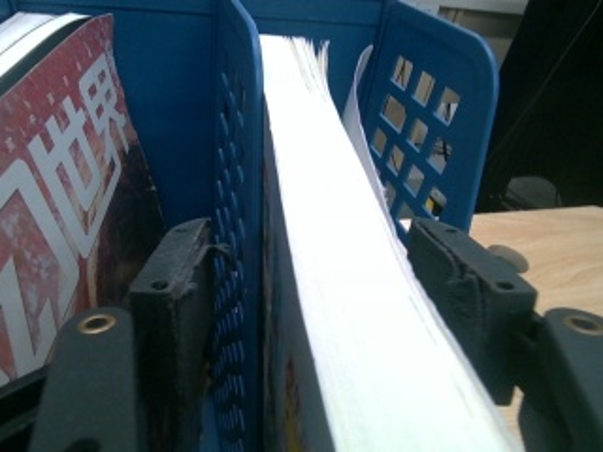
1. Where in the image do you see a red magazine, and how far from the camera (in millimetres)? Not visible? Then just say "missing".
(x=10, y=217), 85mm
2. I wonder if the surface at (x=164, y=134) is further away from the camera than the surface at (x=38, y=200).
Yes.
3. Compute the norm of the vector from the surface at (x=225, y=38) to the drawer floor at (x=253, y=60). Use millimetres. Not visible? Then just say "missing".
missing
